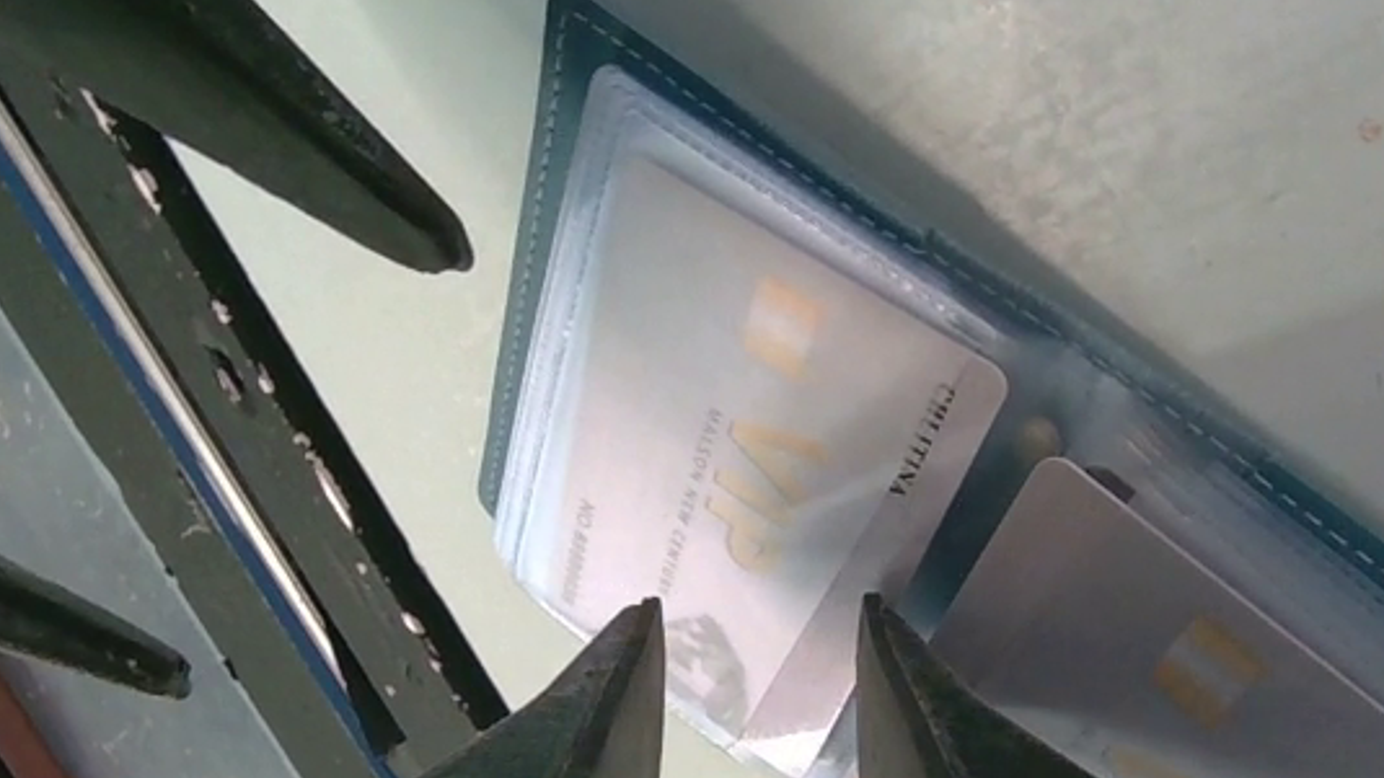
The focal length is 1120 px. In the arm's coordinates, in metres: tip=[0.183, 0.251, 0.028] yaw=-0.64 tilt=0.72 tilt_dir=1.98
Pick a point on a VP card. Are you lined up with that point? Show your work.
VP card: at (751, 438)
Spot straight below the gripper: (796, 597)
Error right in the image ≈ -0.007 m
Error up in the image ≈ 0.024 m
Image right, in the arm's axes = (cos(yaw), sin(yaw)) = (cos(-0.64), sin(-0.64)) = (0.802, -0.597)
Image up, in the arm's axes = (-sin(yaw), cos(yaw)) = (0.597, 0.802)
Move = error right × image right + error up × image up = -0.007 × (0.802, -0.597) + 0.024 × (0.597, 0.802) = (0.009, 0.023) m
New position = tip + move = (0.183, 0.251) + (0.009, 0.023) = (0.192, 0.274) m
Distance to move = √(0.009² + 0.023²) = 0.025 m
Lined up (within 0.02 m)? 0.025 ≥ 0.02, so no
